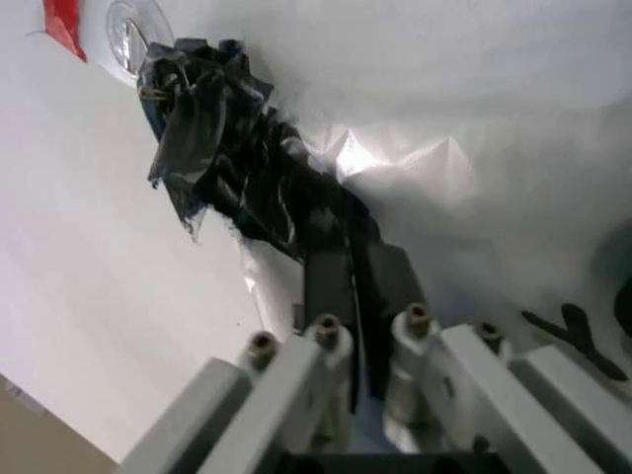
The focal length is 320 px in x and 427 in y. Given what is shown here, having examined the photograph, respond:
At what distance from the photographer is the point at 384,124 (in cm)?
12.6

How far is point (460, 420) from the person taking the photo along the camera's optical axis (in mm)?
75

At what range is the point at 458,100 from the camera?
0.113 m

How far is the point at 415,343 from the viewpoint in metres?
0.087

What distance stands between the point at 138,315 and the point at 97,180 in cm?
11.8

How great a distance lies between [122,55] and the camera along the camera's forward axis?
16.2 cm

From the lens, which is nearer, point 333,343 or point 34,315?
point 333,343

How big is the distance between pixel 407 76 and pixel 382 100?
11 mm

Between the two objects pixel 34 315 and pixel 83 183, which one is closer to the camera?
pixel 83 183

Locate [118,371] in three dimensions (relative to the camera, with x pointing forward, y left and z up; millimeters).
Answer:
(405, 245, -125)

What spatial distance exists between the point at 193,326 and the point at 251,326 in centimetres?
6.7

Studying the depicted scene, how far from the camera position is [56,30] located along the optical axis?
0.566 ft

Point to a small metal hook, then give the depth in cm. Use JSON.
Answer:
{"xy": [129, 34], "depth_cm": 15.5}

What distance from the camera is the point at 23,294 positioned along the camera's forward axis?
398 mm

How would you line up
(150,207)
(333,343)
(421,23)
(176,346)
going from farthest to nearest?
(176,346)
(150,207)
(421,23)
(333,343)

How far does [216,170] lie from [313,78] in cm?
4.8

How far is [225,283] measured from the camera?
0.226 m

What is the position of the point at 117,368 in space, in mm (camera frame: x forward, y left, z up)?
(402, 246, -122)
